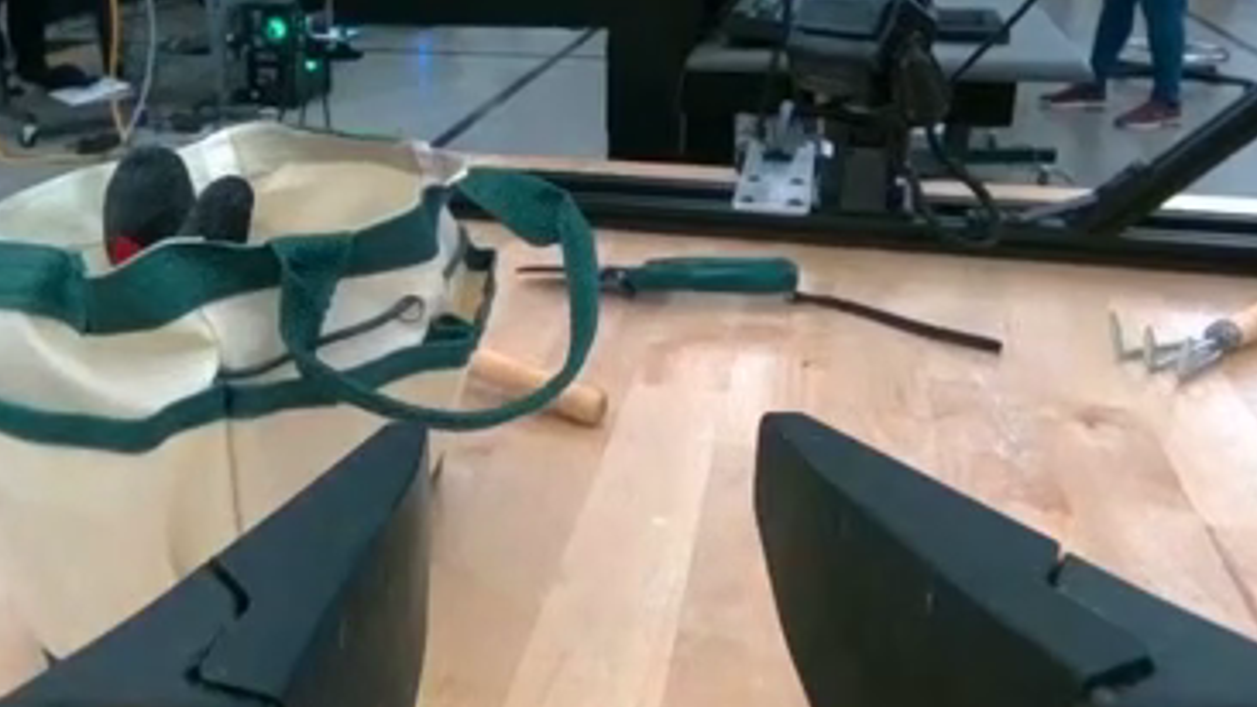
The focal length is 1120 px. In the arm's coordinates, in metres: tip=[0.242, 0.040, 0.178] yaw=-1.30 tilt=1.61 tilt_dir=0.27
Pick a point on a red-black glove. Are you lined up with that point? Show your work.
Red-black glove: pixel (173, 200)
Going straight down, the gripper lands: below the image
Offset right in the image ≈ -0.116 m
Offset up in the image ≈ 0.265 m
Image right, in the arm's axes = (cos(yaw), sin(yaw)) = (cos(-1.30), sin(-1.30)) = (0.267, -0.964)
Image up, in the arm's axes = (-sin(yaw), cos(yaw)) = (0.964, 0.267)
Move = offset right × image right + offset up × image up = -0.116 × (0.267, -0.964) + 0.265 × (0.964, 0.267) = (0.224, 0.183) m
Goal = tip + move = (0.242, 0.040) + (0.224, 0.183) = (0.466, 0.223) m
Length of the move = √(0.224² + 0.183²) = 0.289 m
Lined up (within 0.02 m)? 0.289 ≥ 0.02, so no
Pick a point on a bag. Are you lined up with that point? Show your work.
Bag: pixel (204, 368)
Going straight down, the gripper lands: below the image
Offset right in the image ≈ -0.092 m
Offset up in the image ≈ 0.197 m
Image right, in the arm's axes = (cos(yaw), sin(yaw)) = (cos(-1.30), sin(-1.30)) = (0.267, -0.964)
Image up, in the arm's axes = (-sin(yaw), cos(yaw)) = (0.964, 0.267)
Move = offset right × image right + offset up × image up = -0.092 × (0.267, -0.964) + 0.197 × (0.964, 0.267) = (0.165, 0.141) m
Goal = tip + move = (0.242, 0.040) + (0.165, 0.141) = (0.407, 0.181) m
Length of the move = √(0.165² + 0.141²) = 0.217 m
Lined up (within 0.02 m)? 0.217 ≥ 0.02, so no
